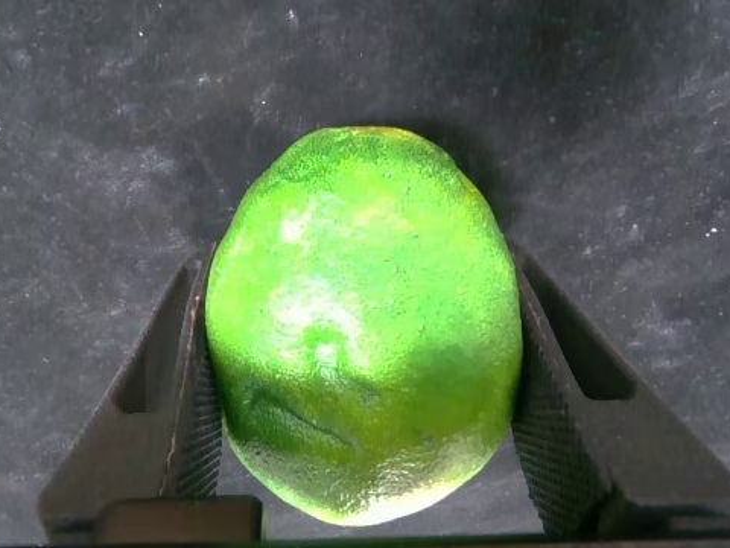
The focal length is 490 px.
Of point (344, 54) and the round green fruit at (358, 335), nearest the camera position is the round green fruit at (358, 335).
Seen from the camera, point (685, 500) lies at a depth of three inches.
The image puts point (145, 446) at a depth of three inches.
